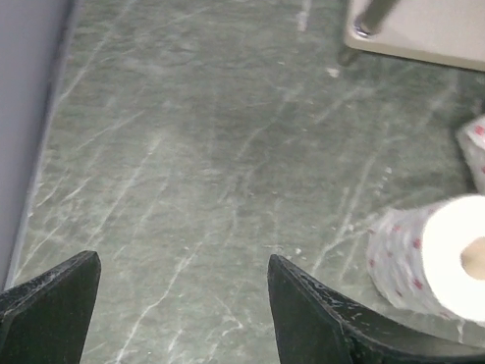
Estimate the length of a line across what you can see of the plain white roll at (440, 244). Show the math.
Physical size ~ 9.7 cm
Edges: (440, 202), (440, 314)
Apparent size = 314 - 202 = 112 px
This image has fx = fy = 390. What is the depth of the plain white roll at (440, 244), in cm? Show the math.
Distance = focal length * physical size / apparent size = 390 * 9.7 / 112 = 33.8 cm
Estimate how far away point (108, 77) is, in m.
0.464
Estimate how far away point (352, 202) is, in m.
0.443
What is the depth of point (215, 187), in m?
0.446
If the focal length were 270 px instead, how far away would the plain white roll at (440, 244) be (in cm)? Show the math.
Distance = focal length * physical size / apparent size = 270 * 9.7 / 112 = 23.4 cm
